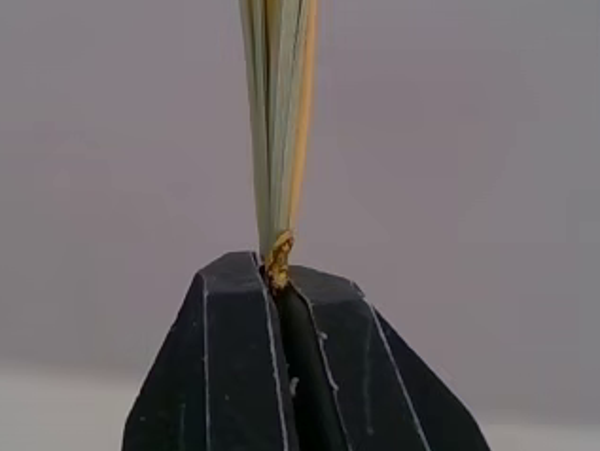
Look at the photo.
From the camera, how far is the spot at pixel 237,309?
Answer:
approx. 7.7 cm
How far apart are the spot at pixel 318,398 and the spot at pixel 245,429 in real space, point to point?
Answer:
approx. 0.8 cm
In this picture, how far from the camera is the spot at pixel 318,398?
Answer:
approx. 6.8 cm
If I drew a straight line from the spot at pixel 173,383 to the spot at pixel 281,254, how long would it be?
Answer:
approx. 2.9 cm
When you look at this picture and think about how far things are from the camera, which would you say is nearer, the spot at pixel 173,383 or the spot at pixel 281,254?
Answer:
the spot at pixel 173,383
